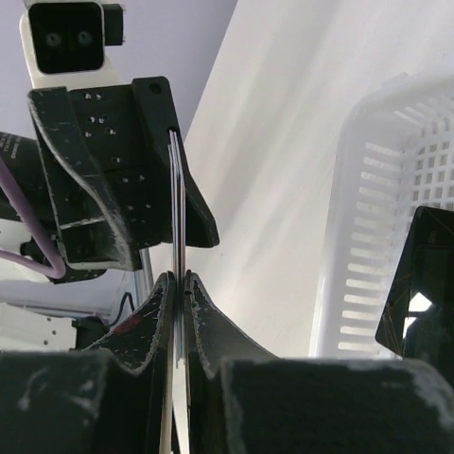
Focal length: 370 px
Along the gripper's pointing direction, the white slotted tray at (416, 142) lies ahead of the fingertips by 4.2 inches.
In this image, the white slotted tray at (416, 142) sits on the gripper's right.
